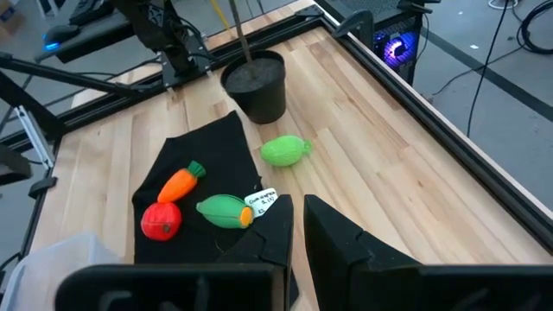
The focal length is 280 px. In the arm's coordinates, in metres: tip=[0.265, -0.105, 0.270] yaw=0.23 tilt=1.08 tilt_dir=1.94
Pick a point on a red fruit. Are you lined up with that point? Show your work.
Red fruit: pixel (162, 219)
Where the gripper would land if lowered straight down: below the picture
Gap right in the picture ≈ -0.242 m
Gap up in the picture ≈ 0.146 m
Picture right, in the arm's axes = (cos(yaw), sin(yaw)) = (cos(0.23), sin(0.23)) = (0.974, 0.228)
Picture up, in the arm's axes = (-sin(yaw), cos(yaw)) = (-0.228, 0.974)
Move = gap right × picture right + gap up × picture up = -0.242 × (0.974, 0.228) + 0.146 × (-0.228, 0.974) = (-0.269, 0.087) m
Target = tip + move = (0.265, -0.105) + (-0.269, 0.087) = (-0.004, -0.018) m
Length of the move = √((-0.269)² + 0.087²) = 0.283 m
Lined up (within 0.02 m)? 0.283 ≥ 0.02, so no
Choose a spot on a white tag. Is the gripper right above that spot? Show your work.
White tag: pixel (261, 200)
Where the gripper would land if lowered straight down: below the picture
Gap right in the picture ≈ -0.098 m
Gap up in the picture ≈ 0.175 m
Picture right, in the arm's axes = (cos(yaw), sin(yaw)) = (cos(0.23), sin(0.23)) = (0.974, 0.228)
Picture up, in the arm's axes = (-sin(yaw), cos(yaw)) = (-0.228, 0.974)
Move = gap right × picture right + gap up × picture up = -0.098 × (0.974, 0.228) + 0.175 × (-0.228, 0.974) = (-0.135, 0.148) m
Target = tip + move = (0.265, -0.105) + (-0.135, 0.148) = (0.130, 0.043) m
Length of the move = √((-0.135)² + 0.148²) = 0.200 m
Lined up (within 0.02 m)? 0.200 ≥ 0.02, so no
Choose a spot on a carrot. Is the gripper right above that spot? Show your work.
Carrot: pixel (180, 182)
Where the gripper would land if lowered straight down: below the picture
Gap right in the picture ≈ -0.233 m
Gap up in the picture ≈ 0.217 m
Picture right, in the arm's axes = (cos(yaw), sin(yaw)) = (cos(0.23), sin(0.23)) = (0.974, 0.228)
Picture up, in the arm's axes = (-sin(yaw), cos(yaw)) = (-0.228, 0.974)
Move = gap right × picture right + gap up × picture up = -0.233 × (0.974, 0.228) + 0.217 × (-0.228, 0.974) = (-0.276, 0.158) m
Target = tip + move = (0.265, -0.105) + (-0.276, 0.158) = (-0.011, 0.053) m
Length of the move = √((-0.276)² + 0.158²) = 0.318 m
Lined up (within 0.02 m)? 0.318 ≥ 0.02, so no
